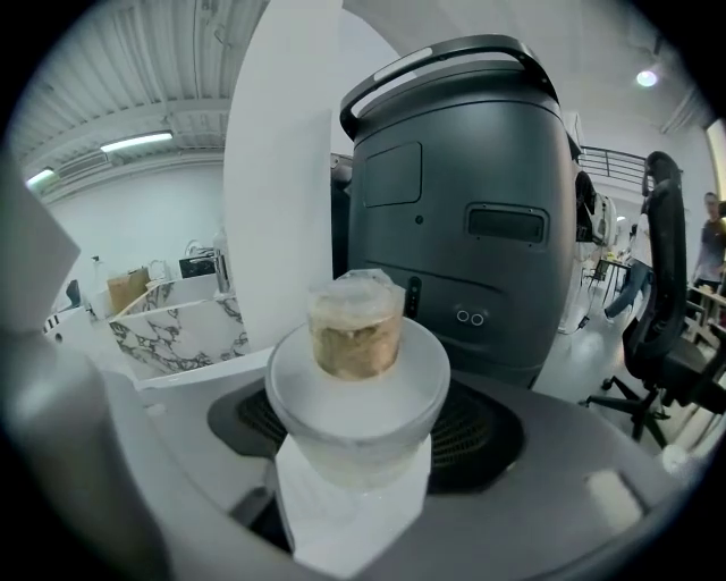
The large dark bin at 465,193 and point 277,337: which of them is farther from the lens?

point 277,337

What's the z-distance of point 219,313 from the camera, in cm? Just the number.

42.7

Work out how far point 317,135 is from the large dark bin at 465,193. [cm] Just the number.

36.7

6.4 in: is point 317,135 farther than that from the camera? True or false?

True

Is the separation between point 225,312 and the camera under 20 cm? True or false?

False

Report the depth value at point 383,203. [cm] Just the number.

35.6

